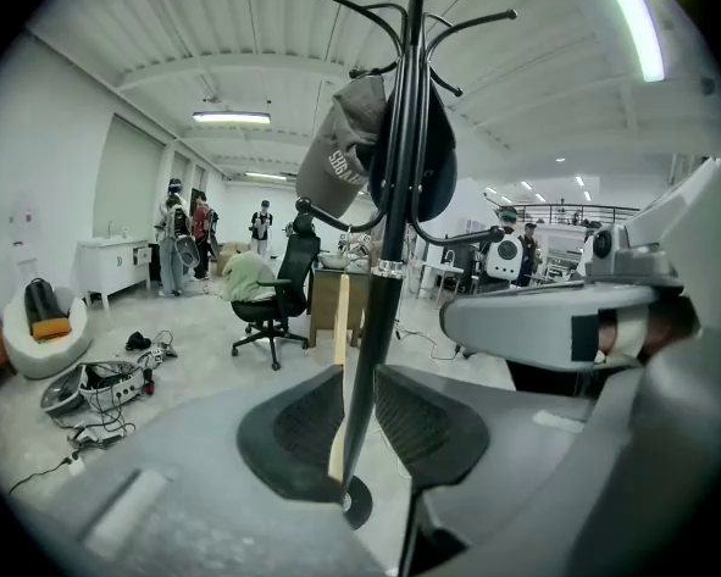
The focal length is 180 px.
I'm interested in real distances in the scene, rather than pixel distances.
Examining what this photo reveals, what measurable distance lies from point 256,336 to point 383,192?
5.429ft

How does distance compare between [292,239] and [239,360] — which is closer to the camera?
[239,360]

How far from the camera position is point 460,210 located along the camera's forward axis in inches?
157.90

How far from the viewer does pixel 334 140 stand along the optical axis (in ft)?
0.754

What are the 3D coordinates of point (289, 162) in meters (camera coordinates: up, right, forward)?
(3.290, -1.869, 4.059)

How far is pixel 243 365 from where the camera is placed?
4.176 ft

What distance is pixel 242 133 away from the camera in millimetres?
2455

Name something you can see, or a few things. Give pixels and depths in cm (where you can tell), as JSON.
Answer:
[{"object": "hanger", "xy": [337, 333]}, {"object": "grey cap", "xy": [342, 151], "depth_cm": 22.6}, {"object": "pole", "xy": [393, 214], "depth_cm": 25.0}]

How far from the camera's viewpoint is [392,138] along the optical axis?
8.72 inches

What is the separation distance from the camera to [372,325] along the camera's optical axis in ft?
0.958

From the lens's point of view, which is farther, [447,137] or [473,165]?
[473,165]

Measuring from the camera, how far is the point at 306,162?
0.282 meters

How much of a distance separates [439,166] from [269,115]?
2990 mm

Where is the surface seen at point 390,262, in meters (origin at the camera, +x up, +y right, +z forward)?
(0.038, 0.045, 0.268)

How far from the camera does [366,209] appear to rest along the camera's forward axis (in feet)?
13.293

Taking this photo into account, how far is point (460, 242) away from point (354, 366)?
153.4 cm

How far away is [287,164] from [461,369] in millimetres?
5591
